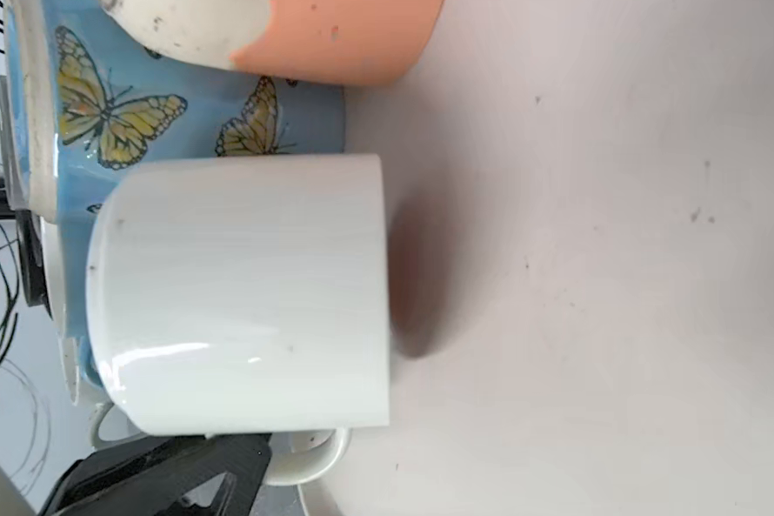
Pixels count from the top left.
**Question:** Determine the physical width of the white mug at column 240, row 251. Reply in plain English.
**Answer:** 7.9 cm or so.

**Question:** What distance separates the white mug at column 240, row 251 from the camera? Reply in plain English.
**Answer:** About 15.5 cm.

